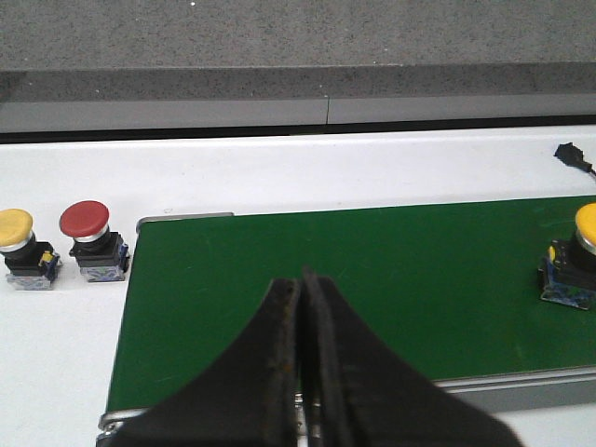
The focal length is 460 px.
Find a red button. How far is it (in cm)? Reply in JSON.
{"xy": [84, 219], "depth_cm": 36.9}
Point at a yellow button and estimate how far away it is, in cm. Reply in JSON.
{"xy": [15, 221], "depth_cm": 36.5}
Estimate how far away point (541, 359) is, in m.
0.306
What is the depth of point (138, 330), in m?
0.313
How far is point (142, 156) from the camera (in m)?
0.531
